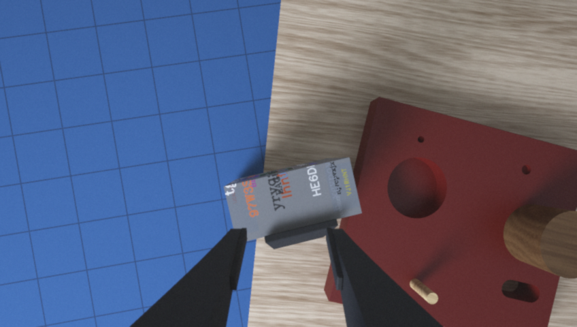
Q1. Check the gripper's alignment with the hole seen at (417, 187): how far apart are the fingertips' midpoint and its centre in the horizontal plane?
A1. around 107 millimetres

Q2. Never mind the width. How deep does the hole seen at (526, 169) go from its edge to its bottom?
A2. around 3 millimetres

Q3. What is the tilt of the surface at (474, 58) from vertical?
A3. around 90 degrees

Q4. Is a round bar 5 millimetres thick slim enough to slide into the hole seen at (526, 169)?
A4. yes

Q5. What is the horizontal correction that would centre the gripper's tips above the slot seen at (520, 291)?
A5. around 202 millimetres

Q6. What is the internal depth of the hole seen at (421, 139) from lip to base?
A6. around 7 millimetres

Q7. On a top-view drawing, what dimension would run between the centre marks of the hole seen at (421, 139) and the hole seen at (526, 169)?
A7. around 88 millimetres

